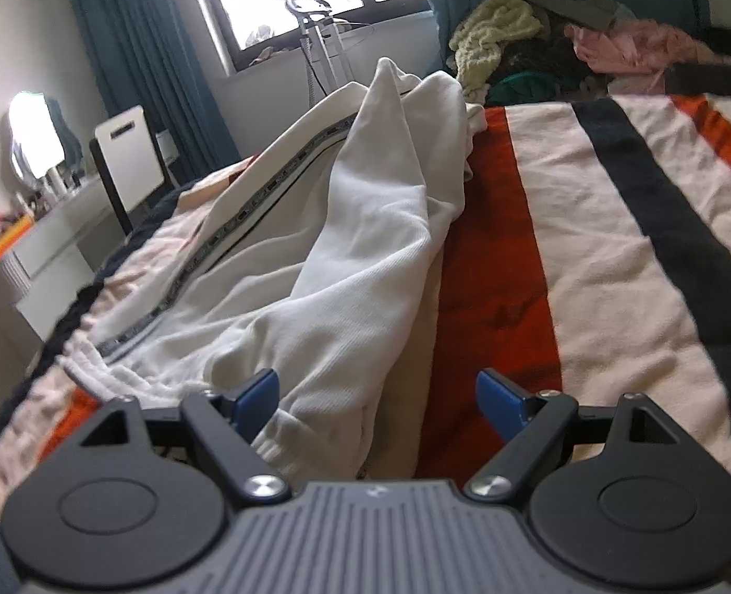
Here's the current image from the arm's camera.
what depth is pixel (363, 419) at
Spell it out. Eighteen centimetres
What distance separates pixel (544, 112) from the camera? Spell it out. Fifty-two centimetres
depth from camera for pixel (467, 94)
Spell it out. One hundred twelve centimetres
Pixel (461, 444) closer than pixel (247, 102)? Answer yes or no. Yes
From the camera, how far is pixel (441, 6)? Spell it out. One hundred nineteen centimetres
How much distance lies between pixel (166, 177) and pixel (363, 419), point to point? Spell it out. One hundred sixty-five centimetres
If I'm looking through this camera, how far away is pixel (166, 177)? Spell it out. One hundred forty-seven centimetres
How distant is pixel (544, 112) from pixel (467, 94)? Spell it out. Seventy centimetres
